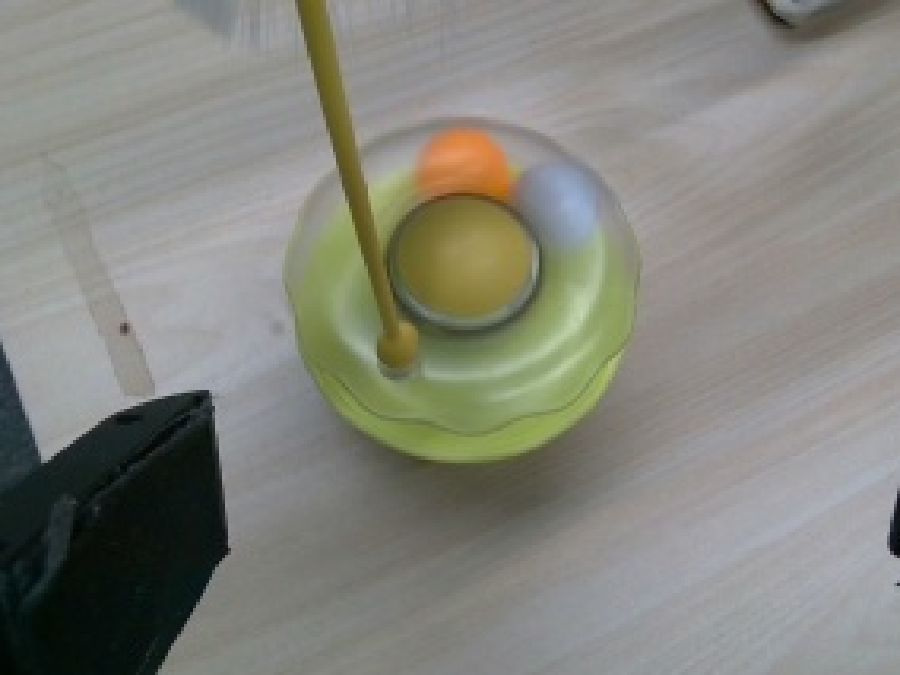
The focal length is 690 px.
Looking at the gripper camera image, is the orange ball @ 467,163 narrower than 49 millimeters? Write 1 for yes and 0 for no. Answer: 1
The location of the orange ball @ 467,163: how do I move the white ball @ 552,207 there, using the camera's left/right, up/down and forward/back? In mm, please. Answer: 21 left, 12 up, 3 forward
